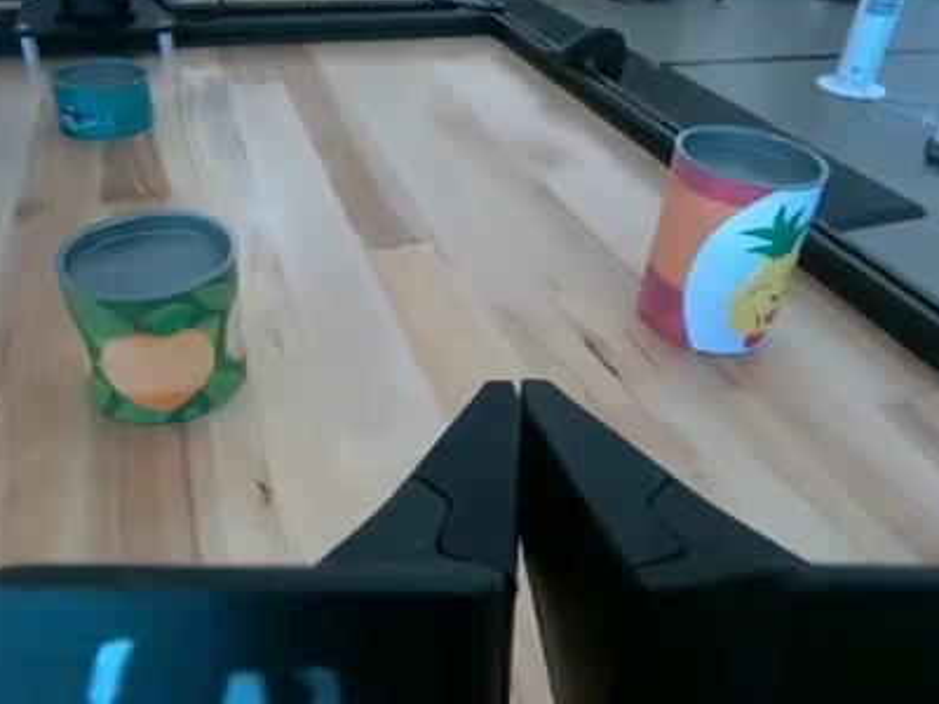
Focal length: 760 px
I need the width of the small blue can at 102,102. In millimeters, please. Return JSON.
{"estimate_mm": 62}
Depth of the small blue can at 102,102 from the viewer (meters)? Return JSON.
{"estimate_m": 0.497}
